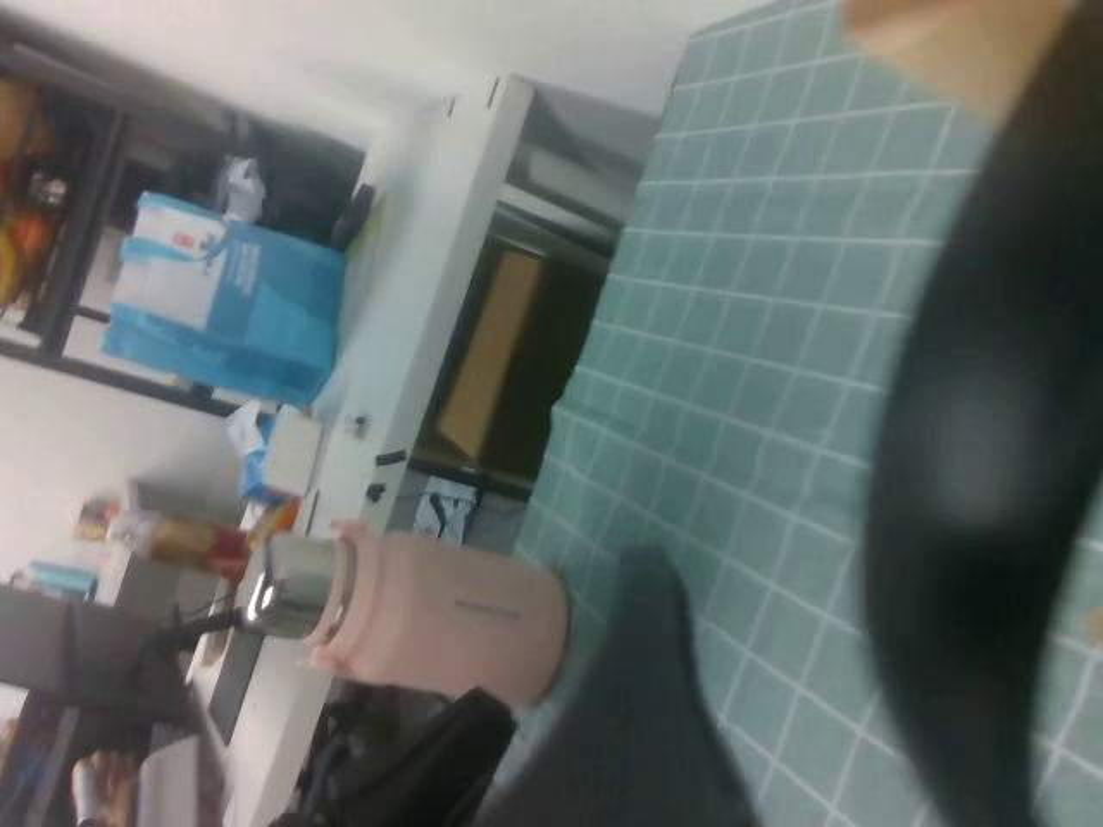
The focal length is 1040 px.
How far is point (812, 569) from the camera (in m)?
0.580
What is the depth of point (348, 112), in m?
1.785
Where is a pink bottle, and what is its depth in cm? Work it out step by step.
Pixel: (431, 629)
Edge pixels: (392, 684), (418, 536)
Apparent size = sqrt((418 - 392)^2 + (684 - 536)^2) = 150 px
True size: about 10.8 cm
Depth = focal length * true size / apparent size = 1040 * 10.8 / 150 = 74.9 cm
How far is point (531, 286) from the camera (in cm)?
199.1
